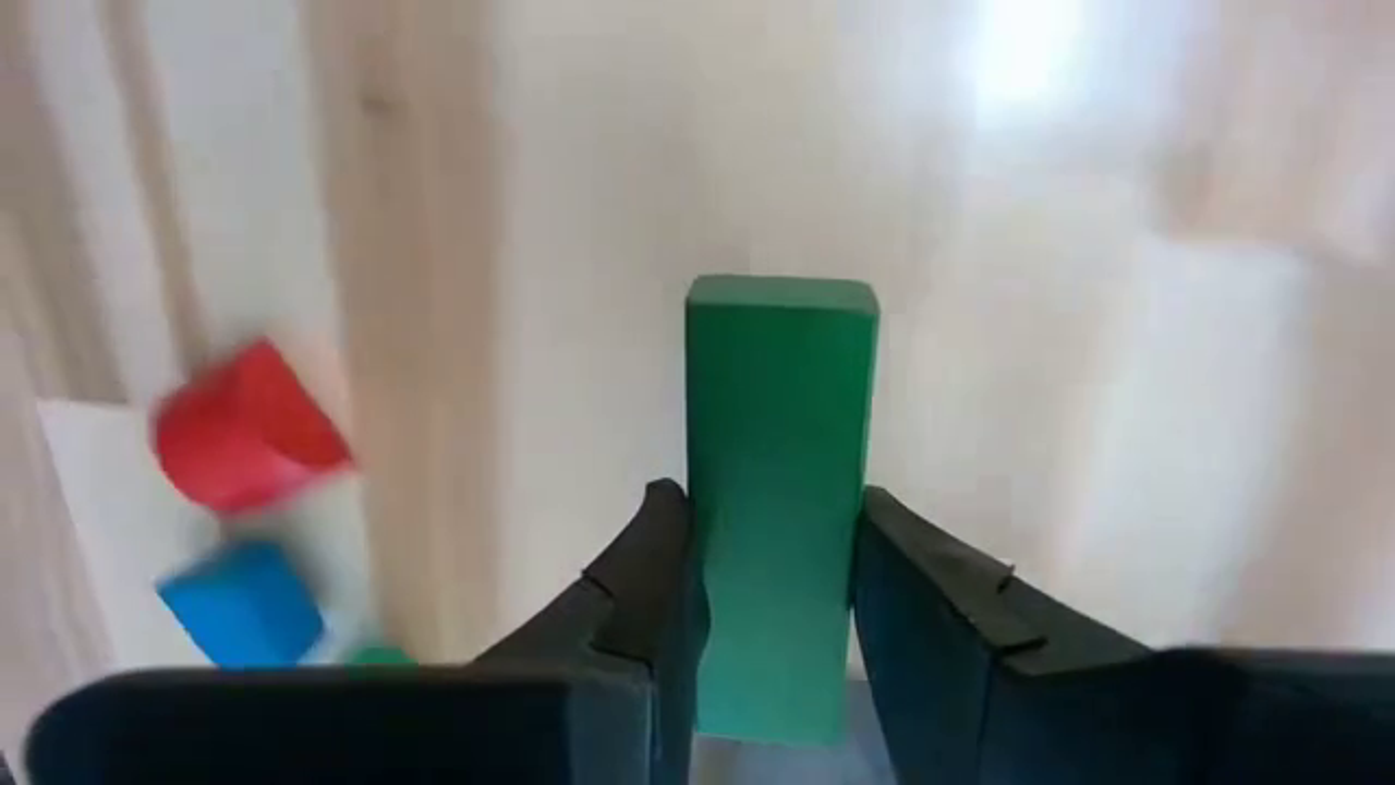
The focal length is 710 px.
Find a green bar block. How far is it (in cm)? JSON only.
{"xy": [781, 330], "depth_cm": 8.8}
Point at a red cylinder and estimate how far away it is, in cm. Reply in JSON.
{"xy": [249, 439], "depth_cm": 16.0}
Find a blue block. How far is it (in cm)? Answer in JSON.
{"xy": [240, 600], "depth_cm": 17.7}
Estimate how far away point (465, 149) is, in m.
0.15
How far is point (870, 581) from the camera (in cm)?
8.7
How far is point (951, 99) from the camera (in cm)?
14.2
